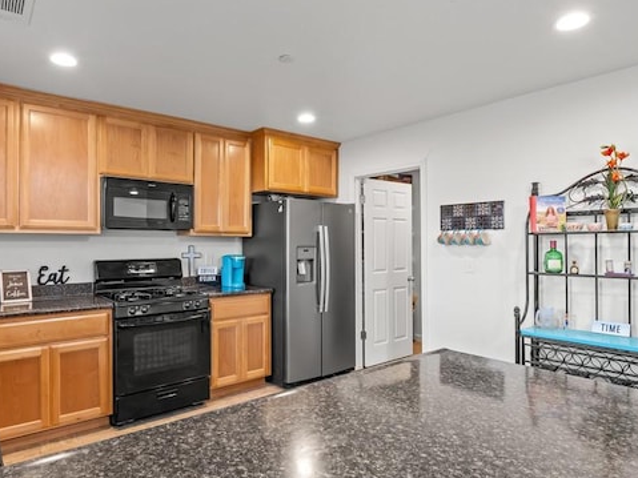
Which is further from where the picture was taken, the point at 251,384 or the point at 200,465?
the point at 251,384

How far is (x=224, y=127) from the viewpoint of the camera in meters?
3.90

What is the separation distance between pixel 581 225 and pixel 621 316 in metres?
0.59

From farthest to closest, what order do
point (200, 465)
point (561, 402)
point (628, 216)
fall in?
point (628, 216) > point (561, 402) > point (200, 465)

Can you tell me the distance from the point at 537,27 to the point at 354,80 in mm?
1049

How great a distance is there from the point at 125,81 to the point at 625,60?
3017mm

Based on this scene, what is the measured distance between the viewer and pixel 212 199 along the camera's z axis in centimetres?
386

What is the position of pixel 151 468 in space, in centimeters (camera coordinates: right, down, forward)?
(-30, 41, 75)

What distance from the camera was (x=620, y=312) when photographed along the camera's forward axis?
2.77 metres

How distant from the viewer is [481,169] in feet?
11.2

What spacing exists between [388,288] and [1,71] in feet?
12.4

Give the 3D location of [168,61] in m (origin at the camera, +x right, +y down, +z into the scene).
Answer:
(-0.88, -1.03, 2.48)

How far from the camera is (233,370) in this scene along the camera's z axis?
363 cm

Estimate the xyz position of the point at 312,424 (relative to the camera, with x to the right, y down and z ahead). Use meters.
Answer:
(-0.02, 0.42, 0.97)

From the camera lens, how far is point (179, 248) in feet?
13.0

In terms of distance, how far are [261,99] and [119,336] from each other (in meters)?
1.97

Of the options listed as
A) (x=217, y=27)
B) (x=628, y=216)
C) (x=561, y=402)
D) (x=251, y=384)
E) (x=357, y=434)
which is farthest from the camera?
(x=251, y=384)

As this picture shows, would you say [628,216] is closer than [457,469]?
No

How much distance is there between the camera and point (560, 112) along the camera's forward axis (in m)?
3.01

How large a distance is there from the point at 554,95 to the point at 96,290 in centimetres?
365

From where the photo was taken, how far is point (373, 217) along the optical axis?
457 centimetres

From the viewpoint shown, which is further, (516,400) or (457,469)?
(516,400)

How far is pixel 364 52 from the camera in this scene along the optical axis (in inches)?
96.1
